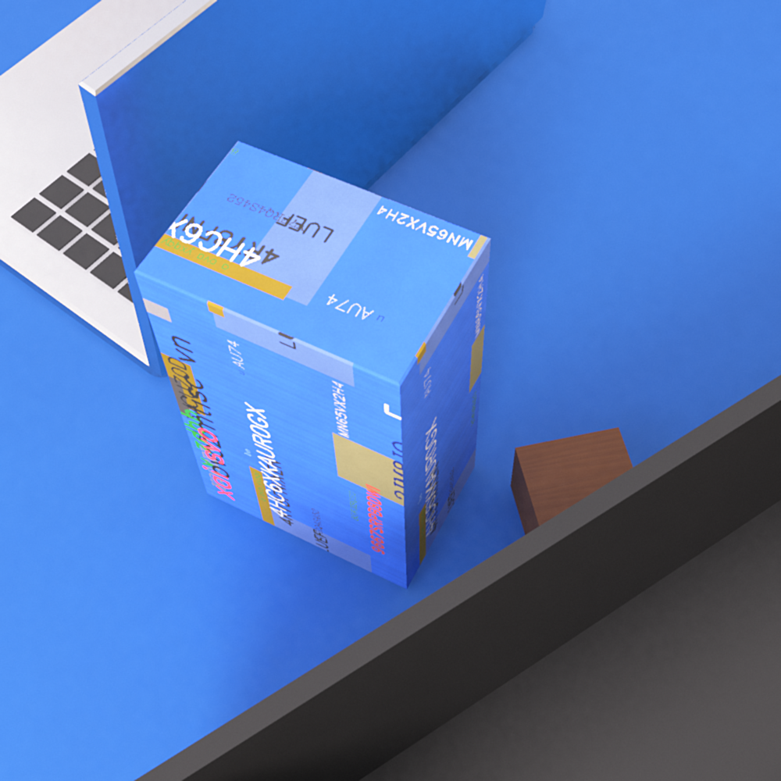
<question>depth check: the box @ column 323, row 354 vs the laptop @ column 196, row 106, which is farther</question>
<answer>the laptop</answer>
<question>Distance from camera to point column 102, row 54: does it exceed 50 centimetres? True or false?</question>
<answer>true</answer>
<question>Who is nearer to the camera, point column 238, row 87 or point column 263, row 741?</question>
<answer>point column 263, row 741</answer>
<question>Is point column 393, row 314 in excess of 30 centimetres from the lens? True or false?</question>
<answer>true</answer>
